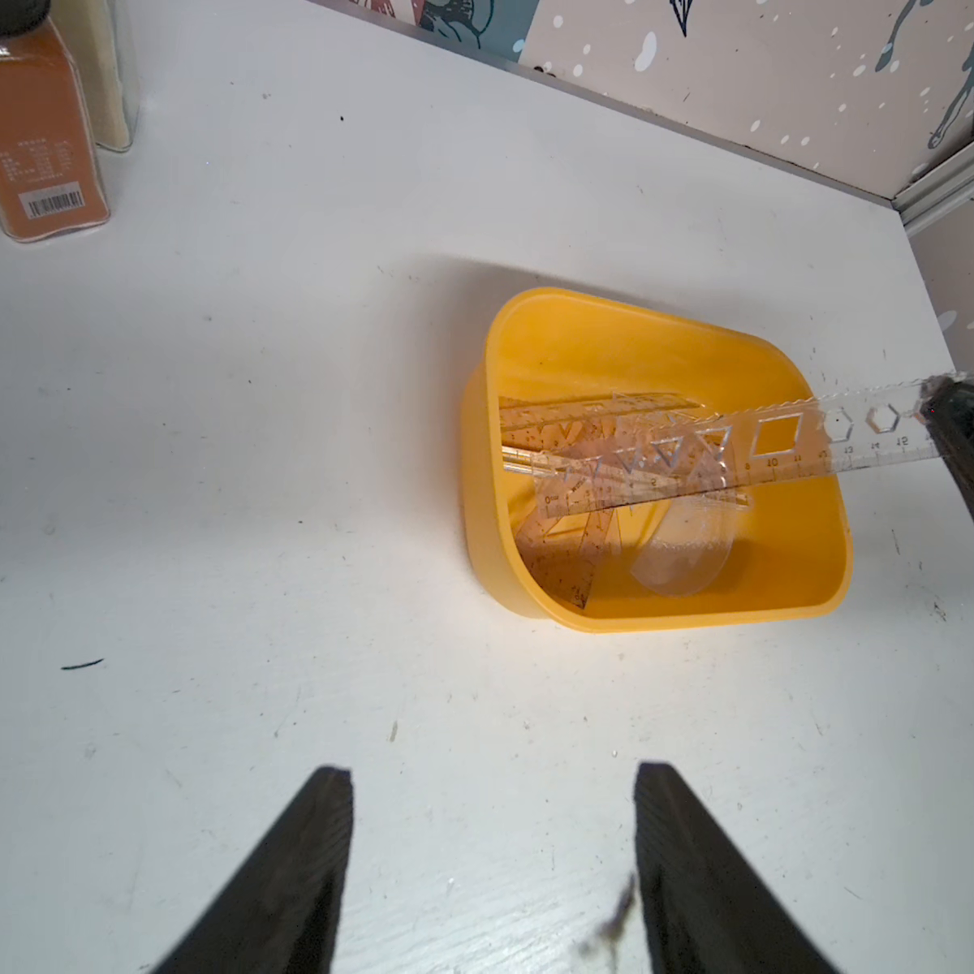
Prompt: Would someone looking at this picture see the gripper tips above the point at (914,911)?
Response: yes

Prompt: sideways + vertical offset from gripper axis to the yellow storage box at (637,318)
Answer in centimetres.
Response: 8.0 centimetres to the right; 2.3 centimetres up

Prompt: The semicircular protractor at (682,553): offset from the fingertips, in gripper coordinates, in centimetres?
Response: 12.0 centimetres to the right; 11.3 centimetres down; 23.2 centimetres forward

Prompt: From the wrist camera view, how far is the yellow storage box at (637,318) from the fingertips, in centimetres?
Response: 26.9 centimetres

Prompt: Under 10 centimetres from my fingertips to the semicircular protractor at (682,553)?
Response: no

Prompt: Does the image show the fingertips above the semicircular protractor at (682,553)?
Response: no

